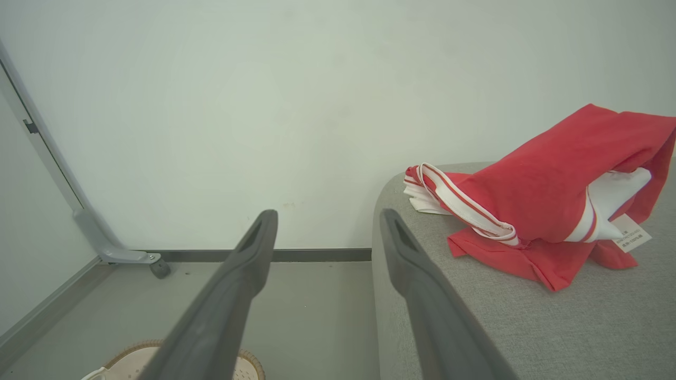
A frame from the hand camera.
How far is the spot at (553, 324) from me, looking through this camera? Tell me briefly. Approximately 22.4 cm.
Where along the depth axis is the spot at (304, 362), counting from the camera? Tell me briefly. It's roughly 56.2 cm from the lens.
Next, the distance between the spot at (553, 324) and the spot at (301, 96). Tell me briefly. It comes to 56.5 cm.
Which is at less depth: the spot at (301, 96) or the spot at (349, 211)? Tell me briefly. Going with the spot at (301, 96).
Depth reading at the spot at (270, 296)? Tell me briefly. The spot at (270, 296) sits about 72.3 cm away.
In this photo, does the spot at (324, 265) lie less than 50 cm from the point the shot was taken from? Nope.
